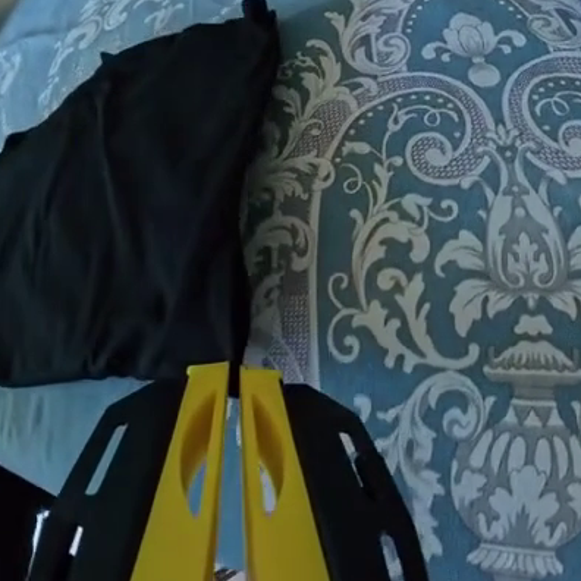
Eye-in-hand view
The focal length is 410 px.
Question: Tell me how far into the scene point [37, 361] sits, measured from the camera. Answer in a sentence.
Answer: Point [37, 361] lies at roughly 0.387 m from the camera.

Question: Let me know the depth of point [143, 206]. Answer in a sentence.
Answer: The distance from the camera to point [143, 206] is 0.348 m.

Question: please estimate depth for point [352, 101]
Answer in a sentence.
Answer: The distance between the camera and point [352, 101] comes out to 0.294 m.

Question: Say how far point [143, 206] is from point [258, 74]. Answer in a sentence.
Answer: Between point [143, 206] and point [258, 74], the distance is 0.148 m.

Question: Estimate depth: point [503, 239]. Answer in a sentence.
Answer: Measured from the camera, point [503, 239] is 0.224 m away.

Question: distance camera point [258, 74]
Answer in a sentence.
Answer: Looking through the camera, point [258, 74] is about 0.321 m away.

